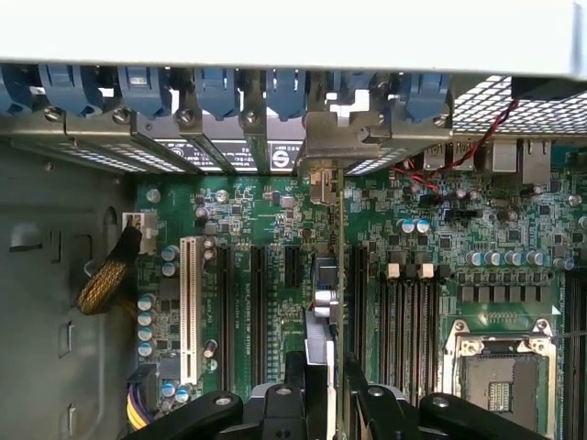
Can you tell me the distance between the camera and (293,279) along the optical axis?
0.221 metres

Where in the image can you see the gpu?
(341, 237)

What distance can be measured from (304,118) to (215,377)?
6.96 inches

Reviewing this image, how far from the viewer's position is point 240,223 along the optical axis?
0.224m

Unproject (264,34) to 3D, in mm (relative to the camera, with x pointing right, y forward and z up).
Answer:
(-6, 71, 38)

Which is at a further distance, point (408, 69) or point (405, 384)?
point (405, 384)

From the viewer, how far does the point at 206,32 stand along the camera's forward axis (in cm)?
7.1

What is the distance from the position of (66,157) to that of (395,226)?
0.180 meters

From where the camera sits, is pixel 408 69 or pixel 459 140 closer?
pixel 408 69

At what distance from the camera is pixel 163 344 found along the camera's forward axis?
0.722ft

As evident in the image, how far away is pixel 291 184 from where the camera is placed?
8.87 inches

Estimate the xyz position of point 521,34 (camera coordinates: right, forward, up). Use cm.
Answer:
(4.8, 7.5, 4.0)

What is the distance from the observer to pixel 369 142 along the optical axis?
0.115 metres

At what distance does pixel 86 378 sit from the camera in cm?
17.6

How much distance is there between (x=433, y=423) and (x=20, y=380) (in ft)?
0.464

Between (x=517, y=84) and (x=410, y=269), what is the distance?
13.0cm

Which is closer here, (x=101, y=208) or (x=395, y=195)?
(x=101, y=208)

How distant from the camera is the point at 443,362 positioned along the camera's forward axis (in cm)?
23.0
